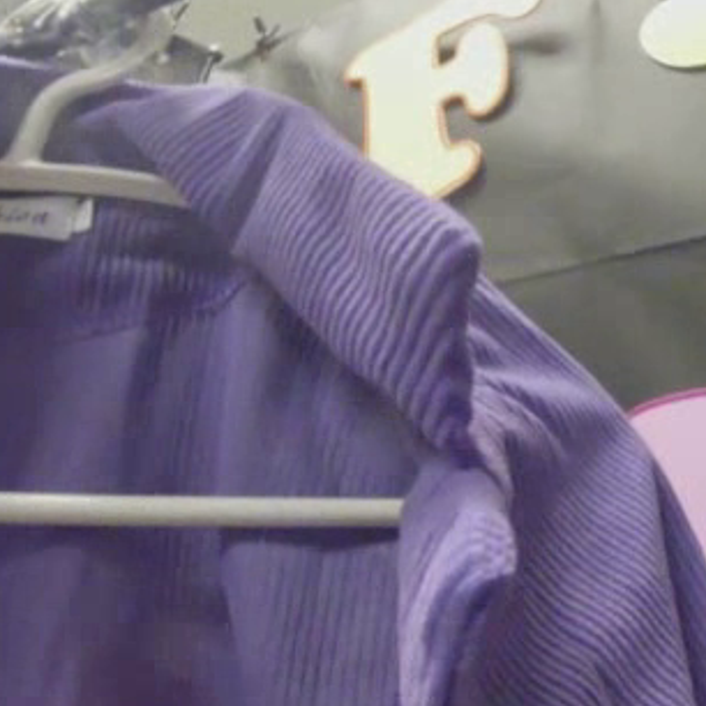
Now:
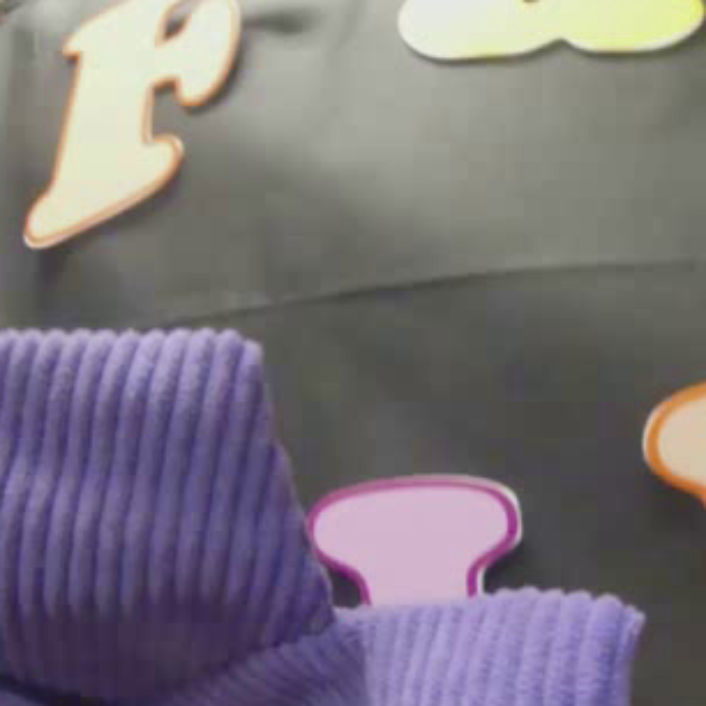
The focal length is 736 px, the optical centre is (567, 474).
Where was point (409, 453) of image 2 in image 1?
[702, 370]
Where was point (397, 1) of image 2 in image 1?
[634, 22]
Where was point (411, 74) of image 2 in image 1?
[661, 81]
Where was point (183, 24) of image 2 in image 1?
[454, 50]
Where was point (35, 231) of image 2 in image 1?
hidden
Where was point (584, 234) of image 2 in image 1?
out of view
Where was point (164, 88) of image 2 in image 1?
[452, 104]
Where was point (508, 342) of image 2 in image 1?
out of view
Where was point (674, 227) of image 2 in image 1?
out of view
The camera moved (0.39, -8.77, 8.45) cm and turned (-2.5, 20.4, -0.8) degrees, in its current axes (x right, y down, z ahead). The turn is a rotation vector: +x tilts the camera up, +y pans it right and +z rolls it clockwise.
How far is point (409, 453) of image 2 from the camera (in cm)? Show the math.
In image 1: (702, 370)
Lens distortion: too large to triangulate
Depth ~ 39.2 cm
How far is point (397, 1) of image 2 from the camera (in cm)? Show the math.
In image 1: (634, 22)
Lens distortion: too large to triangulate
Depth ~ 47.9 cm
